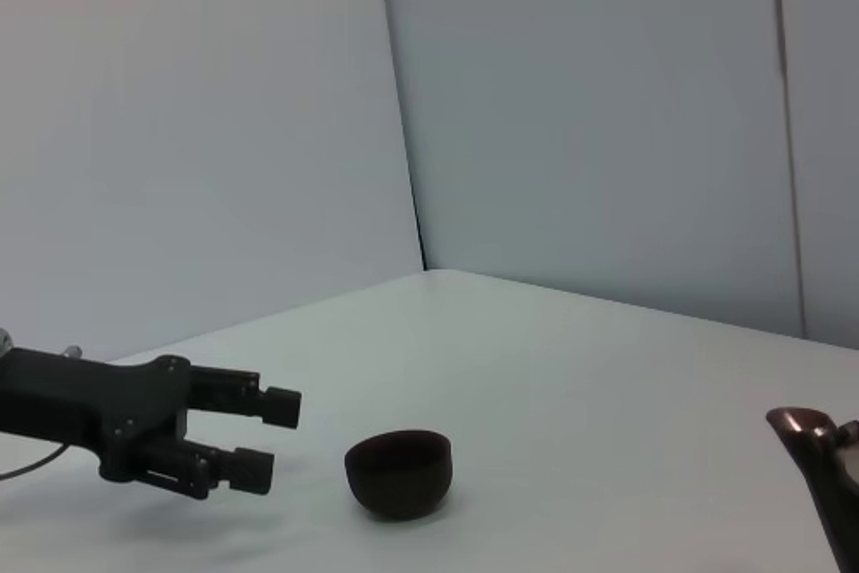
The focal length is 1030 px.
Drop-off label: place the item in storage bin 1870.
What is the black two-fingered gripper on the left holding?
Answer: Nothing; it's empty.
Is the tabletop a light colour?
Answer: Yes, it is.
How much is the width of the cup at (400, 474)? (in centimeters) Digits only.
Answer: 4.9
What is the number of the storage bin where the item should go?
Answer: The item should go in storage bin 1870.
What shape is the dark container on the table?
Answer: It is a rounded bowl shape with an open top.
